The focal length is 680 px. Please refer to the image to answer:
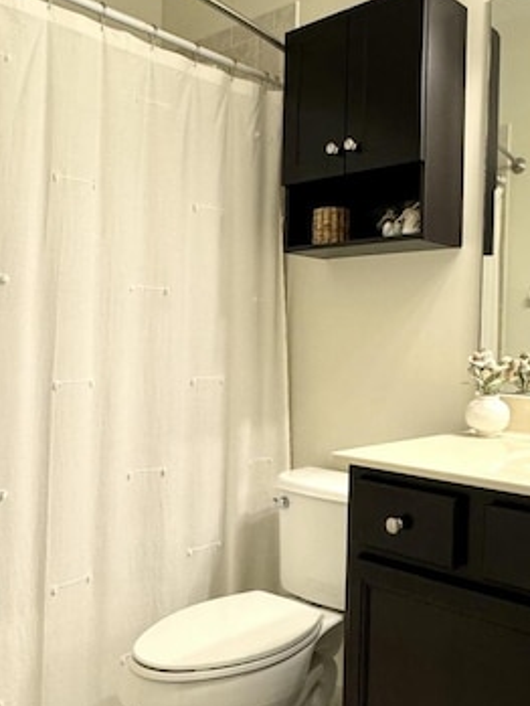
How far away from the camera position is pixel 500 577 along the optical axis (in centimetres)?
108

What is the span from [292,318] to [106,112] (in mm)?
823

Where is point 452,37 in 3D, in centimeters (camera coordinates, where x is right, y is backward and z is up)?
(50, -171, 82)

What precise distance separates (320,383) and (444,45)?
1.06m

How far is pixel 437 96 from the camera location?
1675mm

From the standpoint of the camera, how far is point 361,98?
5.88ft

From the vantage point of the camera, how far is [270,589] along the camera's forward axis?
7.56ft

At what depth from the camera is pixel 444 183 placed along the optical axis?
5.63ft

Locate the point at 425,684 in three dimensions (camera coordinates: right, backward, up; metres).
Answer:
(0.30, -1.21, -0.60)

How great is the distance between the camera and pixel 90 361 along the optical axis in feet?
6.30

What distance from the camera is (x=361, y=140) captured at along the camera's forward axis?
1.79 metres

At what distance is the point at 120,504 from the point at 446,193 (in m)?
1.22

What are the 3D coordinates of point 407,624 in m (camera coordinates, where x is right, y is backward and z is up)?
(0.27, -1.24, -0.50)

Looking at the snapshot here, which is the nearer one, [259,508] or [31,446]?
[31,446]

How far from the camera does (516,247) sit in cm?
165

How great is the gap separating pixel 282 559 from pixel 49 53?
144 cm

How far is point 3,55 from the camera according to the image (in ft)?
5.84

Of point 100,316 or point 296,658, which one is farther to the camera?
point 100,316

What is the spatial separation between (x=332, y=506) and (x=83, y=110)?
4.00ft

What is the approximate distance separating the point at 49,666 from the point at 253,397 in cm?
89
